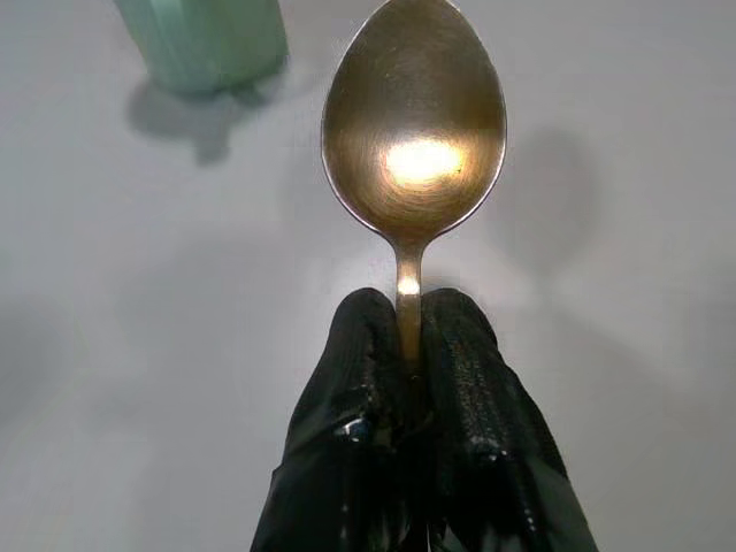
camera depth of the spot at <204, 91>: 22.5 centimetres
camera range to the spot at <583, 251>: 16.5 centimetres
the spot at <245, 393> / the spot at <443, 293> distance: 7.8 centimetres
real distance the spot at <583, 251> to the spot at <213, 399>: 13.6 centimetres
